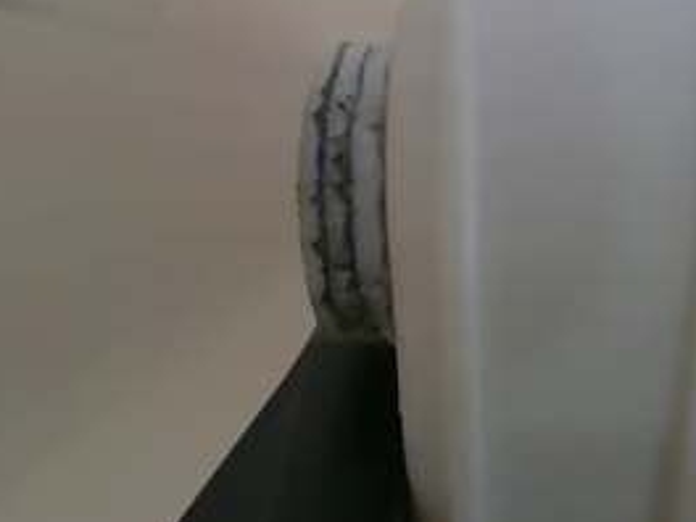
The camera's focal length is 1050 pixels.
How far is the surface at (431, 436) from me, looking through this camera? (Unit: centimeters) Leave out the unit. 6.1
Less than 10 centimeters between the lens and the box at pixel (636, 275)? Yep.
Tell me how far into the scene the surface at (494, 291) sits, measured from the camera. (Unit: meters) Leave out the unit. 0.057
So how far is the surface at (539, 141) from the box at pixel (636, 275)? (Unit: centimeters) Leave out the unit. 0.9
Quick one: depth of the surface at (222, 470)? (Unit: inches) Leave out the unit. 2.7
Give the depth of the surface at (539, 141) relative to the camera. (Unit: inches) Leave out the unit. 2.2
